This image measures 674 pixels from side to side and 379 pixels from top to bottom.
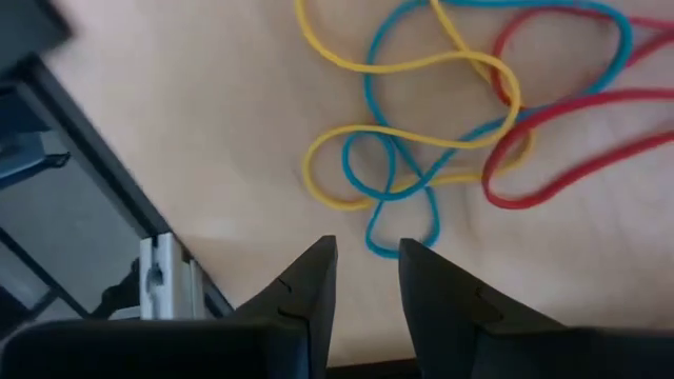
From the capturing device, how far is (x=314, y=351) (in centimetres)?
6.4

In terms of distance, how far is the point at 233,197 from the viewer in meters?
0.133

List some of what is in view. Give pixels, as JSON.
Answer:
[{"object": "red band", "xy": [586, 101]}, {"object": "yellow band", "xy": [358, 43]}]

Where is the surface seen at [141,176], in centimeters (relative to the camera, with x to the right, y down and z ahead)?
(-7.8, -0.5, 13.5)

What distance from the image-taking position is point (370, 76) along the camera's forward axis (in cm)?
10.1

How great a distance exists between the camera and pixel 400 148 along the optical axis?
4.40 inches

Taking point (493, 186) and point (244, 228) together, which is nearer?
point (493, 186)

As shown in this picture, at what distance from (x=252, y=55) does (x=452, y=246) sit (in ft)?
0.317

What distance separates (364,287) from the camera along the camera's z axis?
0.147 m

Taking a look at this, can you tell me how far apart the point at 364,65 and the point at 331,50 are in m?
0.011

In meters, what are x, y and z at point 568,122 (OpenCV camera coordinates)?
(0.068, -0.020, 0.099)

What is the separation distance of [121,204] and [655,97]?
0.619 feet

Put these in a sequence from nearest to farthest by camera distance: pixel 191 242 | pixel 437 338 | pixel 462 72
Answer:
pixel 437 338 → pixel 462 72 → pixel 191 242

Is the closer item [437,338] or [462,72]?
[437,338]

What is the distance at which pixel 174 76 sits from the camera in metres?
0.111

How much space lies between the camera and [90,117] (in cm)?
12.5

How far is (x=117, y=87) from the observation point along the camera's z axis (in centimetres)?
11.7

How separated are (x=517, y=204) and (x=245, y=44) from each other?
0.102m
